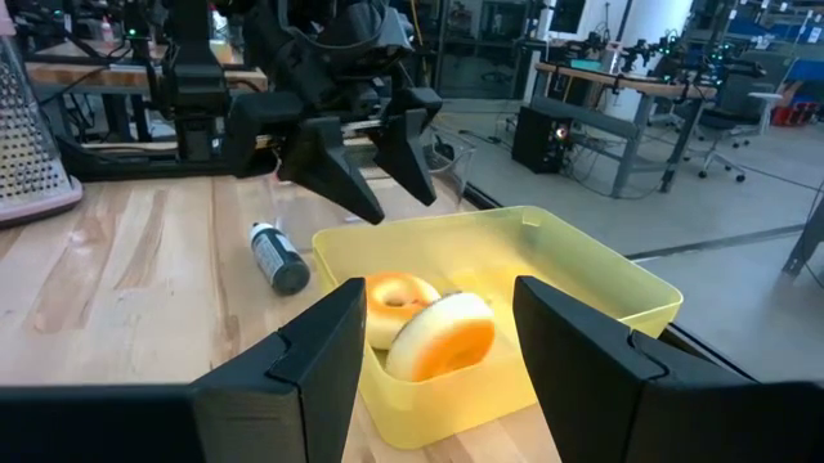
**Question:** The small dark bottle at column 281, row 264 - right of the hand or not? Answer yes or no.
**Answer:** No.

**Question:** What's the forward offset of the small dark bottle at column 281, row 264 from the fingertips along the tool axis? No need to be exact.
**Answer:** 24 cm.

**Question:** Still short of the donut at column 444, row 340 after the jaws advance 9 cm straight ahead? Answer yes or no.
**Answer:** Yes.

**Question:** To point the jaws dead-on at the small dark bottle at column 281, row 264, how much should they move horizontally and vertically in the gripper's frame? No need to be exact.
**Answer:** Left 13 cm, then down 11 cm.

